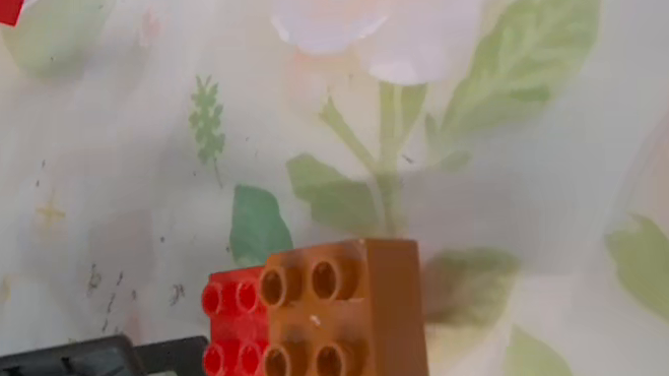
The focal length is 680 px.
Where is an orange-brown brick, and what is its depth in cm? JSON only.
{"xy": [344, 321], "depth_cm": 17.9}
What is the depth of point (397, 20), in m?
0.230
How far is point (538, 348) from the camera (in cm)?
18.5
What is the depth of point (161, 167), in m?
0.318
